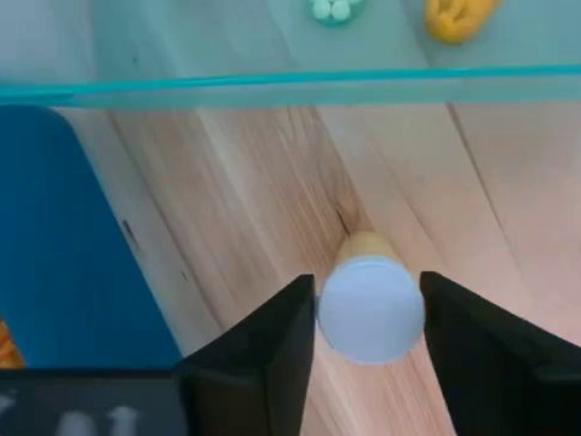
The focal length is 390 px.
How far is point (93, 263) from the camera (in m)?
0.14
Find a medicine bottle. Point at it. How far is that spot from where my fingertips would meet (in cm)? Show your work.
Where the fingertips would meet: pixel (365, 290), depth ≈ 11.0 cm
Medicine bottle: pixel (370, 307), depth ≈ 9.6 cm
Forward = object depth - fingertip depth = 9.6 - 11.0 = -1.4 cm
Right of the fingertips ≈ 0.0 cm
Down from the fingertips ≈ 0.2 cm
Straight-line distance = √(forward² + right² + down²) = √((-1.4)² + 0.0² + 0.2²) = 1.4 cm
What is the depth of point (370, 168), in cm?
15.4
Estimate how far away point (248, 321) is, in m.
0.08
